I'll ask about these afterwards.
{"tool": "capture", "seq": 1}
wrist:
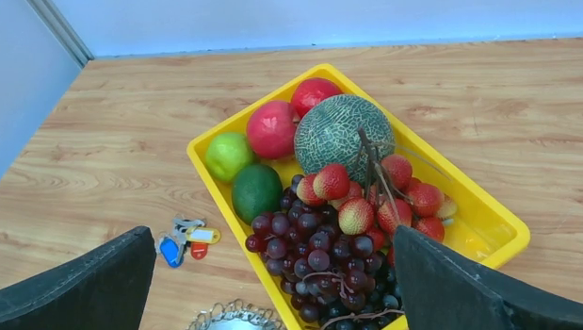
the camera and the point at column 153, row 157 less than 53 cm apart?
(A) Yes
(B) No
B
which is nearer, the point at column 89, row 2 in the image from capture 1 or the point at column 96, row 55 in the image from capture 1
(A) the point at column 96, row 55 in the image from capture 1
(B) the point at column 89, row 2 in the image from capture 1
B
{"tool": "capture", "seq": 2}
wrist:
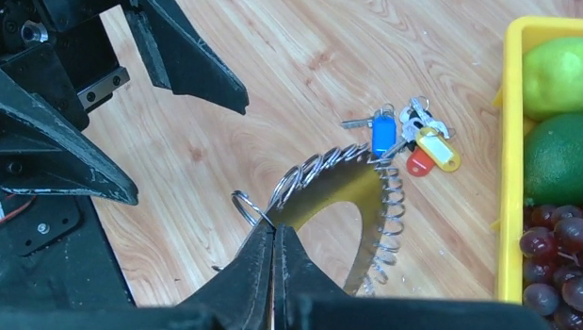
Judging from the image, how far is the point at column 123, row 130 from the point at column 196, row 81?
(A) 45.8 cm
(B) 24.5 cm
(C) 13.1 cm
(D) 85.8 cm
B
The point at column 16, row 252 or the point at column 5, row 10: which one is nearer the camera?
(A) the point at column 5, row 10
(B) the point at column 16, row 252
A
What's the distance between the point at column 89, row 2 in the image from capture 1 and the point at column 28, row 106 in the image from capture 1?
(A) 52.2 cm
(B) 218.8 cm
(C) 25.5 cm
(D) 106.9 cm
C
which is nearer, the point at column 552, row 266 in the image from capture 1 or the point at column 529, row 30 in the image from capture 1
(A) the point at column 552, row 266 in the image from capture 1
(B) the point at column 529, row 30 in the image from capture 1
A
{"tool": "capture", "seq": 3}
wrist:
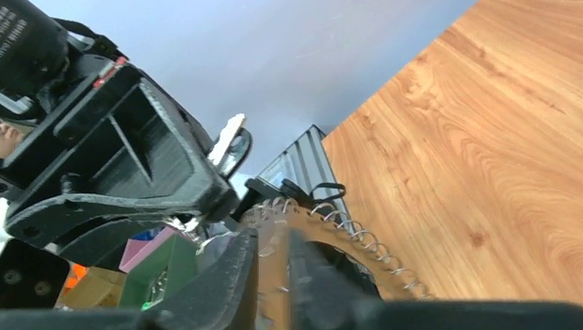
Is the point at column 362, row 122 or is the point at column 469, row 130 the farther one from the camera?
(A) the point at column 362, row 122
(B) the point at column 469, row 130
A
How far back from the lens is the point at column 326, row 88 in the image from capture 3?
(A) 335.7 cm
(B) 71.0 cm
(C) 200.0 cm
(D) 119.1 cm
B
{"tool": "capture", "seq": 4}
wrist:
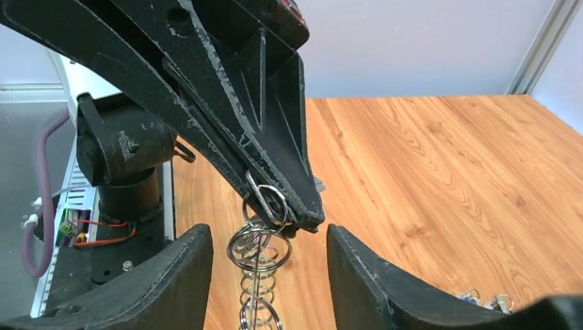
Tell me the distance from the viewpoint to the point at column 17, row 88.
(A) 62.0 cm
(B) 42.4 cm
A
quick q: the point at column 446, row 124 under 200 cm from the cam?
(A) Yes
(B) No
A
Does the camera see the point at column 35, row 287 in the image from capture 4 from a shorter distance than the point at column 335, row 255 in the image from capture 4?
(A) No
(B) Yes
A
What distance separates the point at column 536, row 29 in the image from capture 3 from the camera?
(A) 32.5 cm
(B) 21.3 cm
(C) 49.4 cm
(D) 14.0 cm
C
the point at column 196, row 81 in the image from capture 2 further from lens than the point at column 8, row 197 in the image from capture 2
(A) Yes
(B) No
B
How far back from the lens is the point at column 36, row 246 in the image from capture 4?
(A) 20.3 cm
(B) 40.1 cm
B
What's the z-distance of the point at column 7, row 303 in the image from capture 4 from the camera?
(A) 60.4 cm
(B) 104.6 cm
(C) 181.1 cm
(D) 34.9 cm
D
